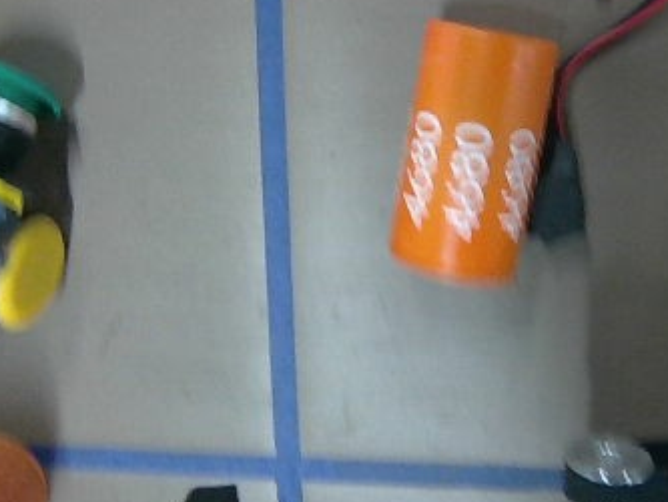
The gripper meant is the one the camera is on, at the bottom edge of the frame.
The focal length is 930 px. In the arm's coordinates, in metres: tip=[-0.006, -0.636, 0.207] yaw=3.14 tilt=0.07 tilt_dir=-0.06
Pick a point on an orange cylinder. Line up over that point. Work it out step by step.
Orange cylinder: at (482, 101)
Spot straight below the gripper: (518, 262)
Error right in the image ≈ -0.011 m
Error up in the image ≈ 0.062 m
Image right, in the arm's axes = (cos(yaw), sin(yaw)) = (cos(3.14), sin(3.14)) = (-1.000, 0.002)
Image up, in the arm's axes = (-sin(yaw), cos(yaw)) = (-0.002, -1.000)
Move = error right × image right + error up × image up = -0.011 × (-1.000, 0.002) + 0.062 × (-0.002, -1.000) = (0.011, -0.062) m
Goal = tip + move = (-0.006, -0.636) + (0.011, -0.062) = (0.005, -0.698) m
Length of the move = √(0.011² + (-0.062)²) = 0.063 m
Lined up already (within 0.02 m)? 0.063 ≥ 0.02, so no
